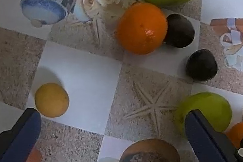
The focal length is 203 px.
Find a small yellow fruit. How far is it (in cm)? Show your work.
Pixel: (51, 99)
Edge pixels: (48, 82), (55, 118)
Size in the image = sqrt((55 - 48)**2 + (118 - 82)**2) = 37 px
Actual size ~ 2.5 cm
Depth = focal length * actual size / size in the image = 203 * 2.5 / 37 = 13.7 cm
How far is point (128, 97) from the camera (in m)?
0.160
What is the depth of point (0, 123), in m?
0.141
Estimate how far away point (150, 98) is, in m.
0.161
